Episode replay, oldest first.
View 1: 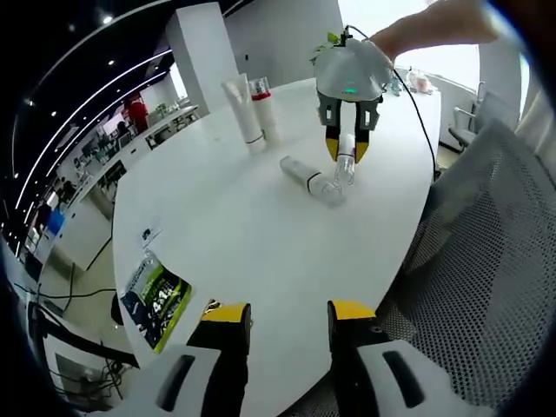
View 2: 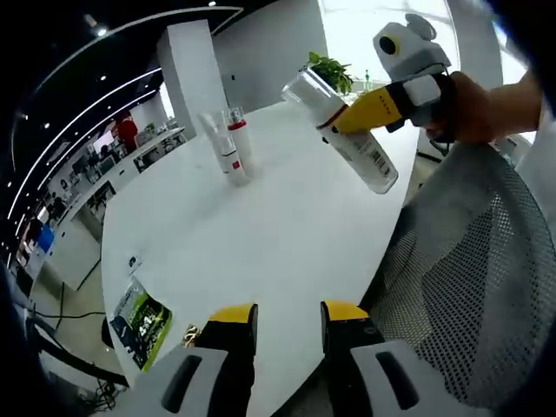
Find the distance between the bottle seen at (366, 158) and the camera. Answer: ~125 millimeters
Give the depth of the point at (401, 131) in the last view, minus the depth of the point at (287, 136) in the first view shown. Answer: 108 millimeters
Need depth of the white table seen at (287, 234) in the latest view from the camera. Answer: ~270 millimeters
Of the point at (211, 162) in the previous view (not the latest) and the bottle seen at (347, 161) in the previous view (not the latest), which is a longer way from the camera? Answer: the point at (211, 162) in the previous view (not the latest)
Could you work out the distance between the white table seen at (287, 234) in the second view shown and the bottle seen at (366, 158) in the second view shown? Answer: ~172 millimeters
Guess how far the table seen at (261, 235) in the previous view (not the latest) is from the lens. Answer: ~239 millimeters
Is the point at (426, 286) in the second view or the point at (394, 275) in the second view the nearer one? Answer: the point at (426, 286) in the second view
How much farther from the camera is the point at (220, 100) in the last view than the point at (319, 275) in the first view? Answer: 2096 millimeters
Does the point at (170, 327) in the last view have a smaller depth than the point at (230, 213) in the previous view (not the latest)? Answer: yes
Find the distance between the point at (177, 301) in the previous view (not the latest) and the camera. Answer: ~191 millimeters
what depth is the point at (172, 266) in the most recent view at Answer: ~262 millimeters
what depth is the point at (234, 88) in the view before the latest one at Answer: ~278 millimeters
